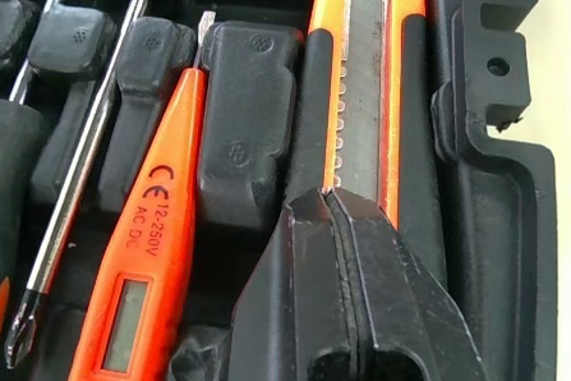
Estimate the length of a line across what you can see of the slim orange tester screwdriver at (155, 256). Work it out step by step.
Actual size ≈ 1.6 cm
Edges: (109, 244), (189, 266)
Apparent size = √((189 − 109)² + (266 − 244)²) = 83 px
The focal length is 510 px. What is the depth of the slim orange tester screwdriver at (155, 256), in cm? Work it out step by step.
Distance from the camera = focal length × actual size ÷ apparent size = 510 × 1.6 ÷ 83 = 9.8 cm
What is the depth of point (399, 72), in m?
0.113
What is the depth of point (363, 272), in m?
0.065
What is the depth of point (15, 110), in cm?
11.2
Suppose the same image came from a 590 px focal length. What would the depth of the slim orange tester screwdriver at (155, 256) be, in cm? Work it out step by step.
Distance from the camera = focal length × actual size ÷ apparent size = 590 × 1.6 ÷ 83 = 11.4 cm
